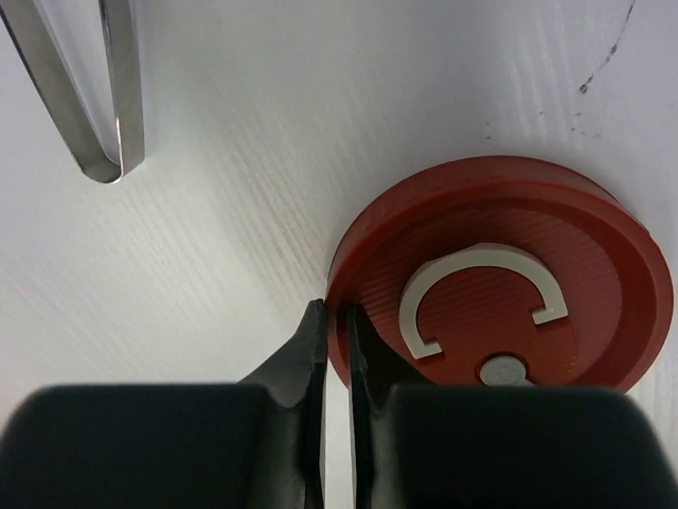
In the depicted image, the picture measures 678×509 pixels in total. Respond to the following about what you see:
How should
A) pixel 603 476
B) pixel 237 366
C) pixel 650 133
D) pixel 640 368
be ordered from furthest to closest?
pixel 237 366 > pixel 640 368 > pixel 650 133 > pixel 603 476

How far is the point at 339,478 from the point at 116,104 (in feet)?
0.673

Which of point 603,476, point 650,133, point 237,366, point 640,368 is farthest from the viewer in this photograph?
point 237,366

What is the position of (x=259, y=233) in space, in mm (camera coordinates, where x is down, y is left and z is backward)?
(-9, 31, -151)

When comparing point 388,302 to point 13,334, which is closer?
point 388,302

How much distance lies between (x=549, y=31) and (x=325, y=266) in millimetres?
100

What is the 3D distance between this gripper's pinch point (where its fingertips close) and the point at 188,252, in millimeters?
62

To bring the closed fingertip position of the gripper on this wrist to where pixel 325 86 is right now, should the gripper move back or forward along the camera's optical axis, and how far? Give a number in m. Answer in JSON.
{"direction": "back", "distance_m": 0.027}

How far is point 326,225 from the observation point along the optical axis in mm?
146

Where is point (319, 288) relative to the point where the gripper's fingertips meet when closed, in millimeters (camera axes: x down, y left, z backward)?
(-8, 7, -12)

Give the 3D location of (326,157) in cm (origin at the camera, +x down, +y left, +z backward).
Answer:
(-3.3, 0.5, -13.4)

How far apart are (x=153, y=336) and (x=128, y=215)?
0.059 metres

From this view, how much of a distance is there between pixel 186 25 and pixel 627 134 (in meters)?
0.132

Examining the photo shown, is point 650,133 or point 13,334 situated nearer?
point 650,133

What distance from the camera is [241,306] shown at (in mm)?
169

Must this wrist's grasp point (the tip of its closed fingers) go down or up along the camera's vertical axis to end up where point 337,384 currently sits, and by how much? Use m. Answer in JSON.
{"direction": "down", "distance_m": 0.036}

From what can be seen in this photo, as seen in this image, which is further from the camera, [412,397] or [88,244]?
[88,244]

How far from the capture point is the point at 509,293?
135 mm

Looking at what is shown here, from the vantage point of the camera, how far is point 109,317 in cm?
18.0

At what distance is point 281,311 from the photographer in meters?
0.168

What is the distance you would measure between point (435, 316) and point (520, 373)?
0.040m

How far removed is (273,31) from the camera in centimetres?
11.6

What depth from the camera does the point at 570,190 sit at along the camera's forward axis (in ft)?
0.380

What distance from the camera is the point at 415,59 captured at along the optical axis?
0.116 metres

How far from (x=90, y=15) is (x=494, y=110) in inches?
4.75

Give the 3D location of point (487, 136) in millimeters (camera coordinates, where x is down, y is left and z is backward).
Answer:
(-37, -44, -125)

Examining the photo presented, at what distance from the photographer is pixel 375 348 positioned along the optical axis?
0.328 ft
